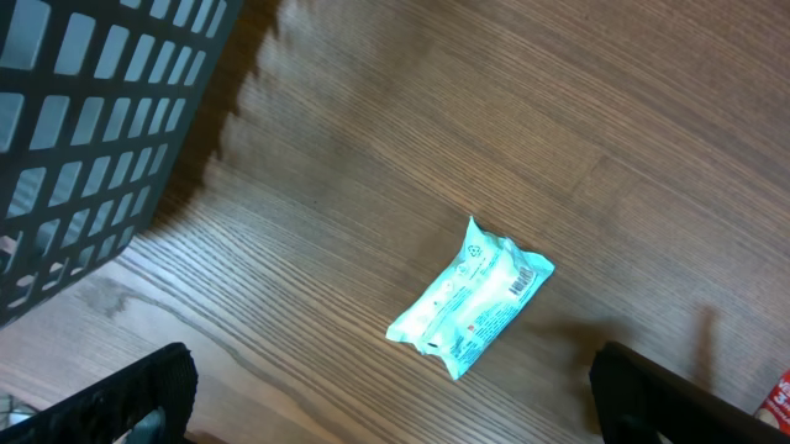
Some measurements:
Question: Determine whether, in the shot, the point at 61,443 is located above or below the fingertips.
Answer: Below.

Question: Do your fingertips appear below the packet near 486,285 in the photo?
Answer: Yes.

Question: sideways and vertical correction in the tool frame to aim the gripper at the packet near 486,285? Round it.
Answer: Right: 3 inches and down: 5 inches.

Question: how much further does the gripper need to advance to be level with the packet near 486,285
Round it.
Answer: Approx. 8 inches.

